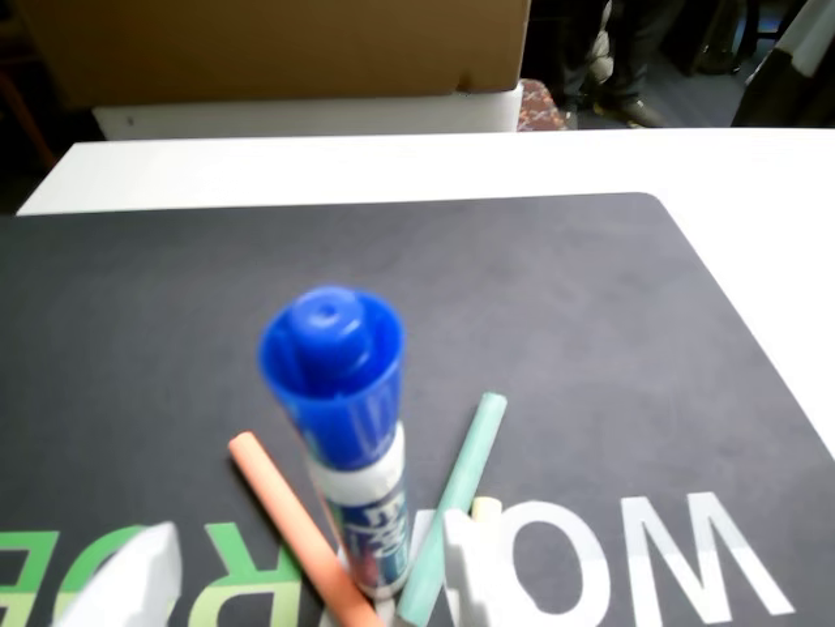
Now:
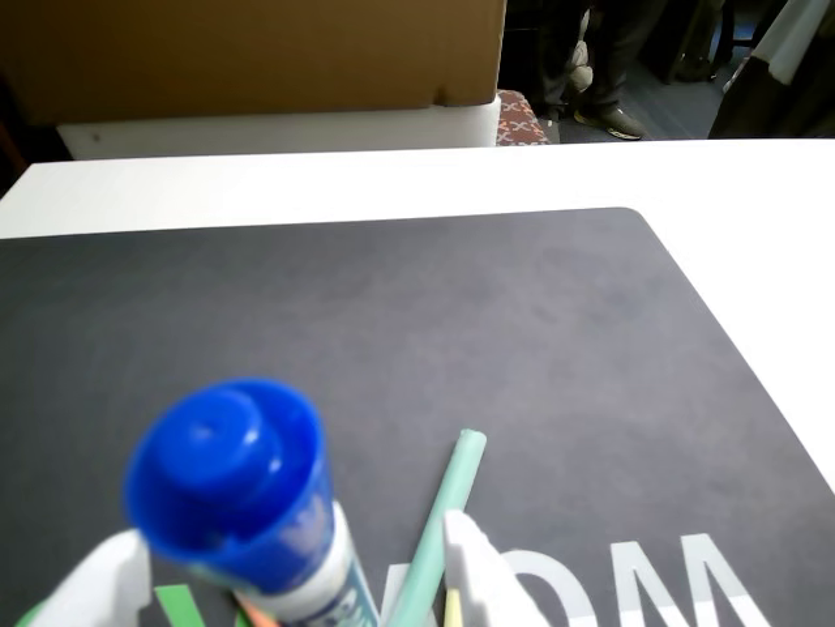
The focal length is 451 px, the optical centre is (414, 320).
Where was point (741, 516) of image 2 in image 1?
[745, 478]
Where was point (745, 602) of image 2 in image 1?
[746, 553]
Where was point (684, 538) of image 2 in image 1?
[690, 496]
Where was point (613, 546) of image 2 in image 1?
[624, 500]
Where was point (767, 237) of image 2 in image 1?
[781, 223]
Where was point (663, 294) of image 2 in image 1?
[677, 275]
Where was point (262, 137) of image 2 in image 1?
[289, 122]
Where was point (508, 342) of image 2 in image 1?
[527, 317]
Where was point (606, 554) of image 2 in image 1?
[616, 507]
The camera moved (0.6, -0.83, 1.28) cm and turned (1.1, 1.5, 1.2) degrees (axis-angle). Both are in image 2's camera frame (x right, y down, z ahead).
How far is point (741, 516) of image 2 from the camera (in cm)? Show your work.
In image 1: (745, 478)
Lens distortion: small
Without the rotation = (745, 478) rotated by (-1.1, -1.5, -1.2) degrees = (733, 478)
Shift in y = 478 − 516 = -38 px
Pixels from centre = 478 − 320 = 158 px
Depth = (focal length × move down − pixels from centre × move ahead) / shift = (451 × (-0.83) − 158 × 1.28) / (-38) = (-374.33 − 202.24) / (-38) = -576.57 / (-38) = 15.2 cm
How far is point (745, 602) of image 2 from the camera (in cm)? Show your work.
In image 1: (746, 553)
Lens distortion: small
Without the rotation = (746, 553) rotated by (-1.1, -1.5, -1.2) degrees = (736, 553)
Shift in y = 553 − 602 = -49 px
Pixels from centre = 553 − 320 = 233 px
Depth = (focal length × move down − pixels from centre × move ahead) / shift = (451 × (-0.83) − 233 × 1.28) / (-49) = (-374.33 − 298.24) / (-49) = -672.57 / (-49) = 13.7 cm
